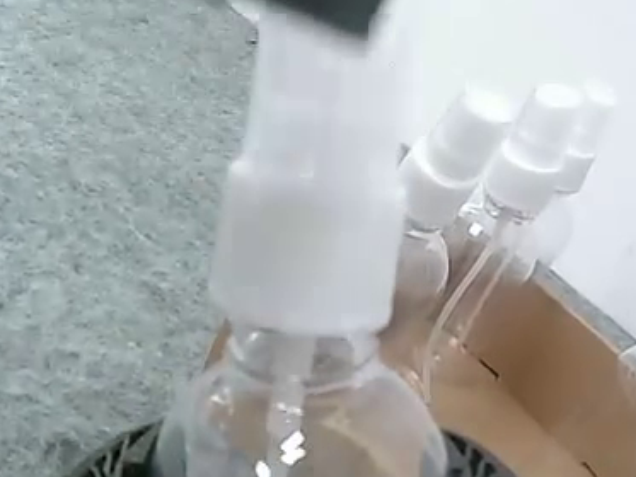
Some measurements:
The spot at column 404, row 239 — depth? around 234 mm
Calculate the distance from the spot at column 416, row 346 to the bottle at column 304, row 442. around 256 mm
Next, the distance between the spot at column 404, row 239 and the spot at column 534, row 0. around 293 mm
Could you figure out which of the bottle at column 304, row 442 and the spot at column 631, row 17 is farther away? the spot at column 631, row 17
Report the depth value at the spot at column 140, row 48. around 500 mm
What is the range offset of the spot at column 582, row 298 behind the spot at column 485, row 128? around 272 mm
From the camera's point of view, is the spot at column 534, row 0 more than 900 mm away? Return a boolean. false
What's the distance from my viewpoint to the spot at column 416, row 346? around 356 mm
